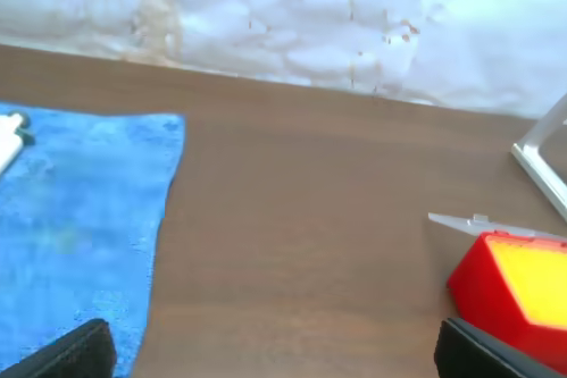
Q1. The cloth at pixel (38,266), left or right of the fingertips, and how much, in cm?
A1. left by 17.5cm

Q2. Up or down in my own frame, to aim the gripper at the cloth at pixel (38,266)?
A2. down

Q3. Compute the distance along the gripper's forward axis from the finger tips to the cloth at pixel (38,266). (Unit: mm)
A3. about 136mm

